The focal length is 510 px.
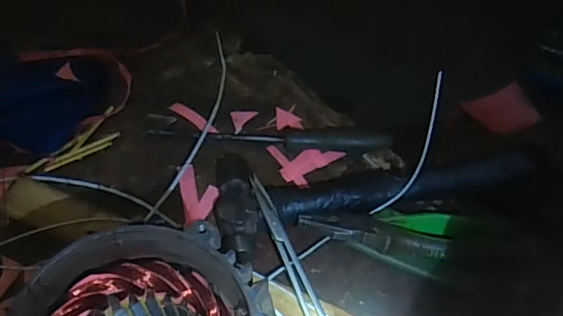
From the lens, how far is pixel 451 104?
57.47 inches

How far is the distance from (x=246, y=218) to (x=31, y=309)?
0.698 feet

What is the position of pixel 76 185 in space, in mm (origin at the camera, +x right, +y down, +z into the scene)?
(-206, 28, 500)

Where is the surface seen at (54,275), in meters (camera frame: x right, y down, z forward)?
(-0.134, 0.069, 0.287)

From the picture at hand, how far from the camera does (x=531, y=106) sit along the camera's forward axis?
1358 millimetres

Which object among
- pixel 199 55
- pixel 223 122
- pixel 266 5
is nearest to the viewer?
pixel 223 122

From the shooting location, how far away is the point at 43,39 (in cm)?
58.6

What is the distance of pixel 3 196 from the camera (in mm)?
483

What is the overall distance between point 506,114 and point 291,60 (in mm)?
729

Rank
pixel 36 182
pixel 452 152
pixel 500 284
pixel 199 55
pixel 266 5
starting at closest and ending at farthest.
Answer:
pixel 500 284 → pixel 36 182 → pixel 199 55 → pixel 452 152 → pixel 266 5

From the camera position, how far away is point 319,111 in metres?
0.58

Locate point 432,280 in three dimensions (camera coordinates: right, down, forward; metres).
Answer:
(0.129, 0.106, 0.443)

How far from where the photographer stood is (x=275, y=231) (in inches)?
17.57

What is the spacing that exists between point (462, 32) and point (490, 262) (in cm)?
128.7

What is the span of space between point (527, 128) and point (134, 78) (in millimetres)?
1060

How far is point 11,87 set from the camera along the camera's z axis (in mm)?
540

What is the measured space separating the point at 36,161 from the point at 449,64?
4.360 feet

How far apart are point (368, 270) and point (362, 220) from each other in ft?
0.15

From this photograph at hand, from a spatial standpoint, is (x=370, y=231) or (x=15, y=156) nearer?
(x=370, y=231)

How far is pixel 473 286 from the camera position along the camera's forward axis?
433 millimetres

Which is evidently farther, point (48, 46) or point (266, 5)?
point (266, 5)

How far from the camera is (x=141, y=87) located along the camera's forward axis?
586mm

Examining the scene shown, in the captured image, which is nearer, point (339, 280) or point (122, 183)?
point (339, 280)
